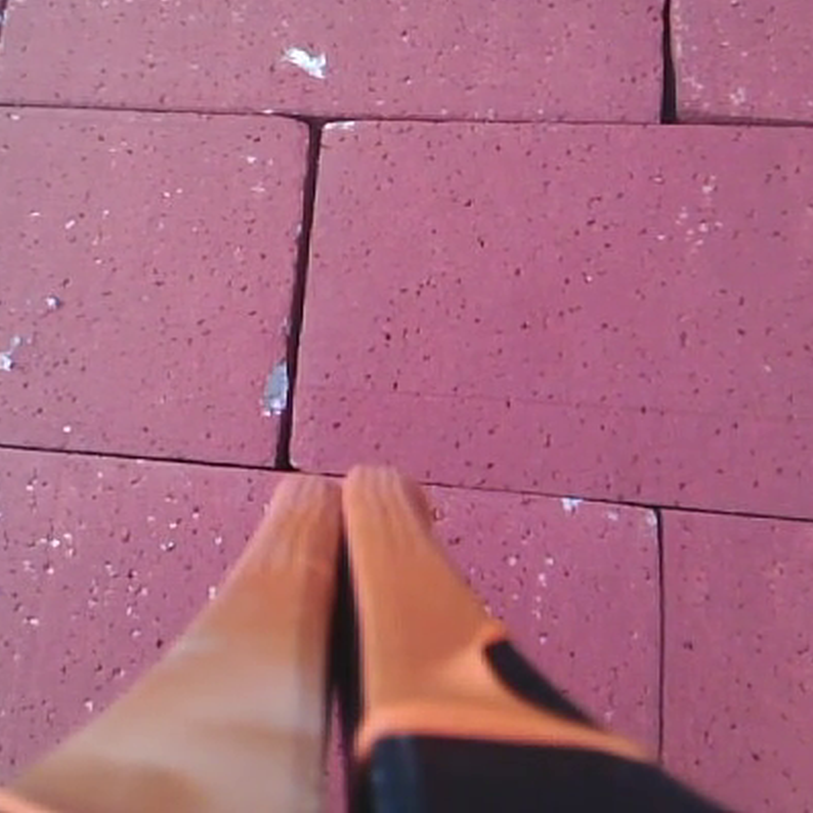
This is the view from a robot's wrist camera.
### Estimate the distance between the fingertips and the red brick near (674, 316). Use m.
0.213

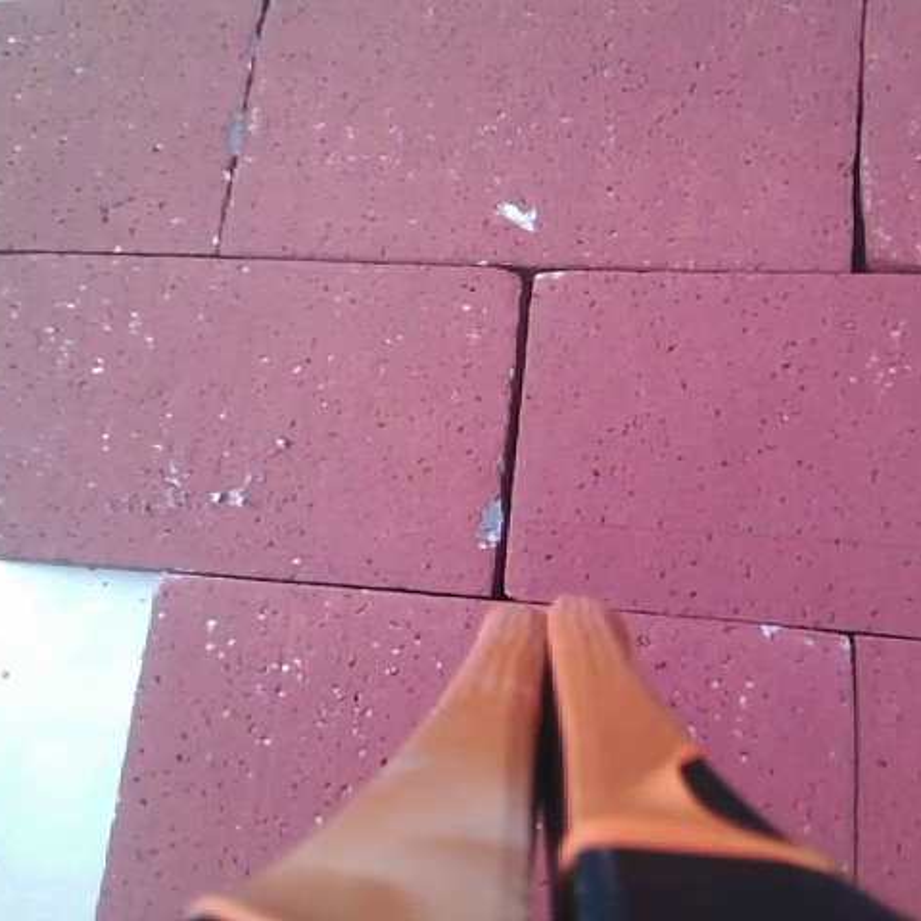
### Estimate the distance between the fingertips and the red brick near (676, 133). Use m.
0.270

